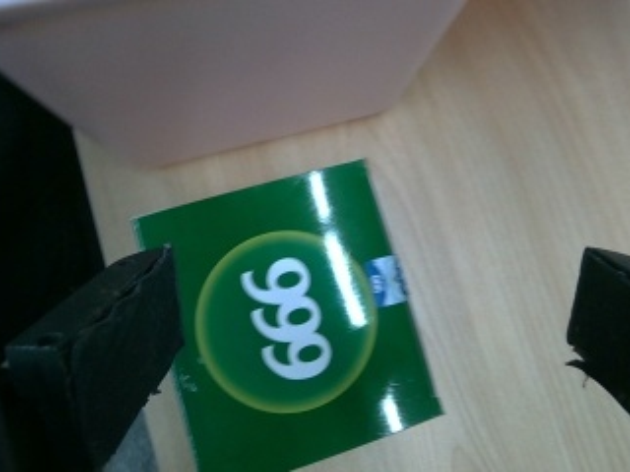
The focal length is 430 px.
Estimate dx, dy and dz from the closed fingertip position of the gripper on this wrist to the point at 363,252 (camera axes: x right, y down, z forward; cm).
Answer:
(0.1, -0.1, 2.4)

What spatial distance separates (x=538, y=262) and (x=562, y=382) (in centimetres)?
6.2

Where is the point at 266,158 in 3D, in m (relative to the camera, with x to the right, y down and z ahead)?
(-0.024, -0.039, 0.216)

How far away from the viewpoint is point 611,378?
7.6cm

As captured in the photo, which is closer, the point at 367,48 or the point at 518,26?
the point at 367,48

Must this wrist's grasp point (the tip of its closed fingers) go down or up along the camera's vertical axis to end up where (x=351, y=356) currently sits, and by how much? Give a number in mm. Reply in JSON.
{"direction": "down", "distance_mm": 31}

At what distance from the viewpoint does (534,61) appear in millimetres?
236

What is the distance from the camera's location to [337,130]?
0.220 metres

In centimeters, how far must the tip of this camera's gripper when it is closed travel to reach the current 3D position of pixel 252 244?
4.0

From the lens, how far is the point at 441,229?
0.218 m

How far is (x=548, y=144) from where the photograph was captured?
230 mm

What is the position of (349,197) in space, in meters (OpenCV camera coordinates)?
(0.011, -0.012, 0.137)

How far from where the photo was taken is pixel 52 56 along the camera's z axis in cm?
11.0

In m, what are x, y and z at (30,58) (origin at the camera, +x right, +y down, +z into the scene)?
(-0.070, -0.044, 0.109)

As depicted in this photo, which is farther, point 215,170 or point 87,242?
point 87,242

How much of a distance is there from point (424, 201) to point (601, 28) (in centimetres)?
15.6

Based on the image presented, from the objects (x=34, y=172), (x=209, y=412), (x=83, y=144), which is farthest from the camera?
(x=34, y=172)

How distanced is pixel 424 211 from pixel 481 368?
3.31 inches

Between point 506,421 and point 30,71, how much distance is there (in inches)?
9.29

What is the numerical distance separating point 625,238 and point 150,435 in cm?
26.0

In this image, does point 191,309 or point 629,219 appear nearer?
point 191,309

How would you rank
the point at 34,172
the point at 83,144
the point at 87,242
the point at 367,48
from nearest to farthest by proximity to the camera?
the point at 367,48 < the point at 83,144 < the point at 34,172 < the point at 87,242

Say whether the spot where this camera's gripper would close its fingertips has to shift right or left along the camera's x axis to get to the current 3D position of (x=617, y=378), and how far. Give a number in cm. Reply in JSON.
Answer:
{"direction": "right", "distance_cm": 4.1}

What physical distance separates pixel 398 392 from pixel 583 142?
190mm

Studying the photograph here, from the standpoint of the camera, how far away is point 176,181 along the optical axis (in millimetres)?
210

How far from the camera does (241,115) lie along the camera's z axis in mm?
176

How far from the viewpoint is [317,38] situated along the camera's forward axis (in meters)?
0.135
